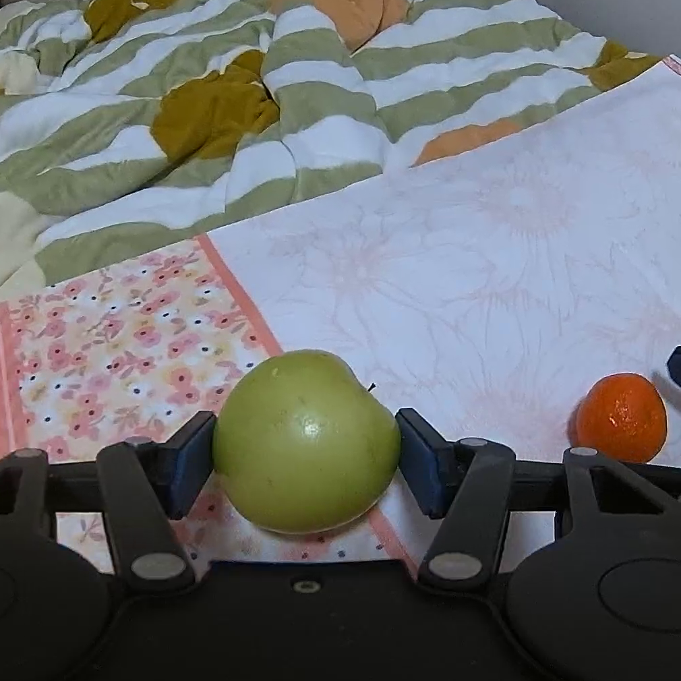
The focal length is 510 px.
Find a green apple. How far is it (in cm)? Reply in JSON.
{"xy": [306, 448], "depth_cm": 12.3}
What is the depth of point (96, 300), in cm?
22.7
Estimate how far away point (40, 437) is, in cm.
17.7
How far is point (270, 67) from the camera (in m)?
0.590
